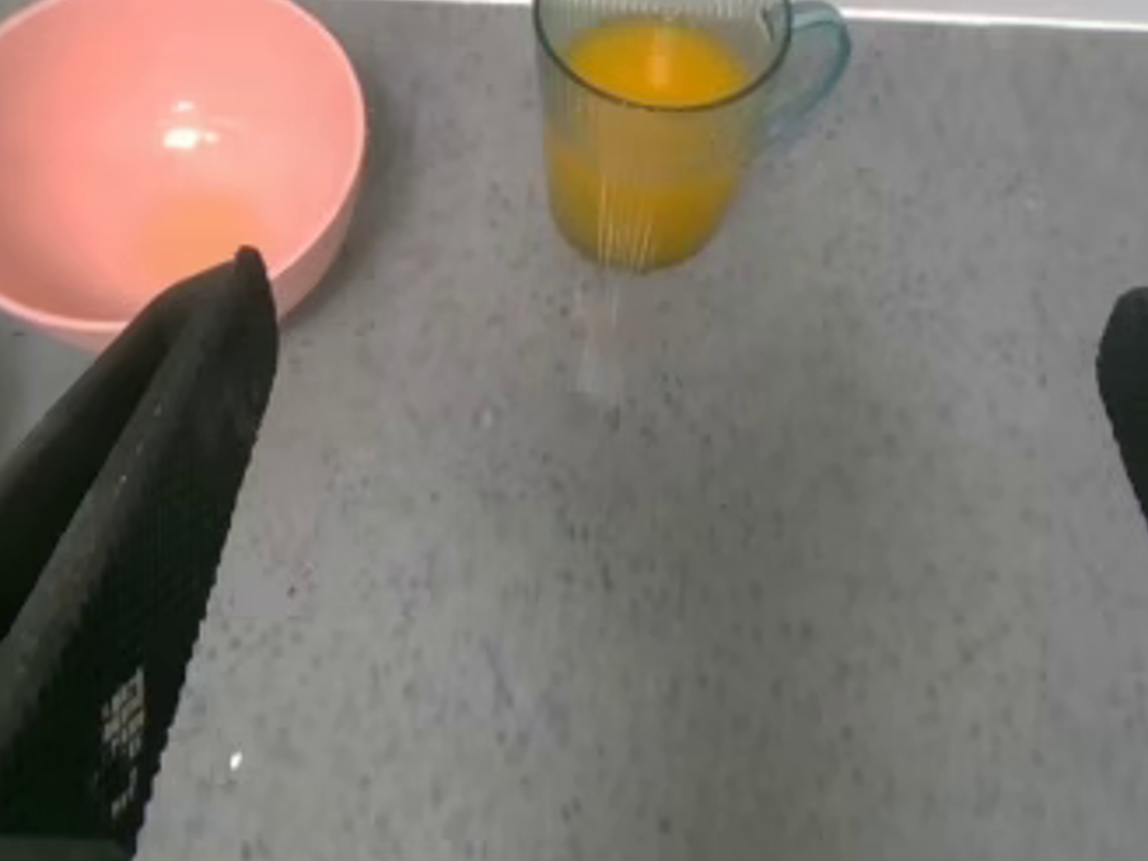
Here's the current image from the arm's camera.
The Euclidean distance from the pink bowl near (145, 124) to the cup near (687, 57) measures 20.7 cm.
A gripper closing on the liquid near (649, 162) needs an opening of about 6.8 cm.
